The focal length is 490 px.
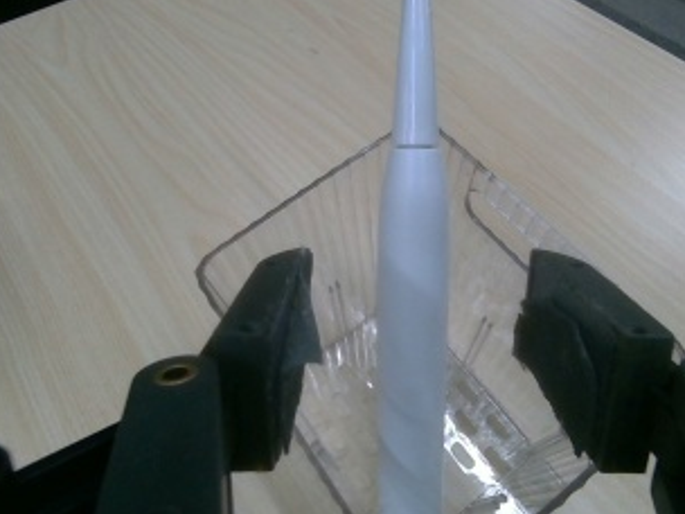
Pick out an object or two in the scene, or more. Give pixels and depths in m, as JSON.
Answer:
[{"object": "slim white toothbrush-like stick", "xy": [413, 276], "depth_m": 0.148}]

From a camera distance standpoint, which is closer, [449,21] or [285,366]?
[285,366]

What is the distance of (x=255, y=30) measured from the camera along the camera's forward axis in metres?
0.381

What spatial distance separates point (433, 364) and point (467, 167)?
0.062 meters

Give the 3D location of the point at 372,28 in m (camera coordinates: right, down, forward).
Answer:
(0.024, -0.177, 0.375)

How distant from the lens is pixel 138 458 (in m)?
0.054

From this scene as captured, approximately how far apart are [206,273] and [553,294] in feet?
0.333

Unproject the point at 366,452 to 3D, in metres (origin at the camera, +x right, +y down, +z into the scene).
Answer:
(0.011, 0.086, 0.217)

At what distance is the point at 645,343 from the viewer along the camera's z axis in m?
0.068

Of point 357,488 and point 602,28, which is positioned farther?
point 602,28

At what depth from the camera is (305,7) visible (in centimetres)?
39.4

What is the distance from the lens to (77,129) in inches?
13.19

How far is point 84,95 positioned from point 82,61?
1.55 inches

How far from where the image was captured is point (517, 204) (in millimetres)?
145

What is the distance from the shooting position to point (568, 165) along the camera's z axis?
29.4 cm

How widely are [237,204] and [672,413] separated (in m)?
0.258

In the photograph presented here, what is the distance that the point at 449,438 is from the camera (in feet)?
0.712
